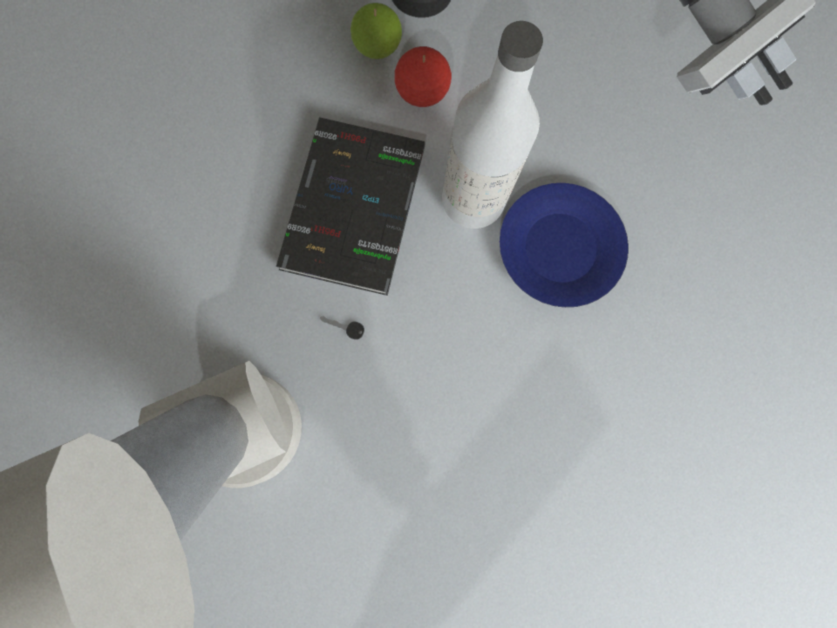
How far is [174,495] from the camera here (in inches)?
12.21

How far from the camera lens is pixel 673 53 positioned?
2.537 feet

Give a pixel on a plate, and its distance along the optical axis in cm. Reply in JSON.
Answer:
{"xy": [563, 245], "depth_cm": 71.6}

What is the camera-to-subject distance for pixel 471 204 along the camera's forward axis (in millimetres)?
650

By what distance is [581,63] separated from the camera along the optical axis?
0.767 meters

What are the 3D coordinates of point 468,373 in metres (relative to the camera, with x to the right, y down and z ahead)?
(0.057, 0.068, 0.689)

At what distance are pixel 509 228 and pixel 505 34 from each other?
29.4cm

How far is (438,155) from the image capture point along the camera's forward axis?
738mm

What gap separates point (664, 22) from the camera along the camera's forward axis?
781 mm

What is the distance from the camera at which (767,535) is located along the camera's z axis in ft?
2.178

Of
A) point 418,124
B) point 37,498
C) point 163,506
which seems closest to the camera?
point 37,498

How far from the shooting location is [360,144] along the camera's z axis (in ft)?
2.363

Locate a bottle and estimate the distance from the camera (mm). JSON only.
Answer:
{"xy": [493, 133], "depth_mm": 516}

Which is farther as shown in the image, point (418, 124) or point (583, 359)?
point (418, 124)

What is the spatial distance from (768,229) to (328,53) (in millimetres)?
580

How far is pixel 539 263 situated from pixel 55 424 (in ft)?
1.871

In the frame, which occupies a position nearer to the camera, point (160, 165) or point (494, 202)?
point (494, 202)

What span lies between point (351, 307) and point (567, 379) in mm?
259

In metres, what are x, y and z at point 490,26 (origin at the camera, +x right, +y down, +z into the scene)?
(0.092, -0.366, 0.774)
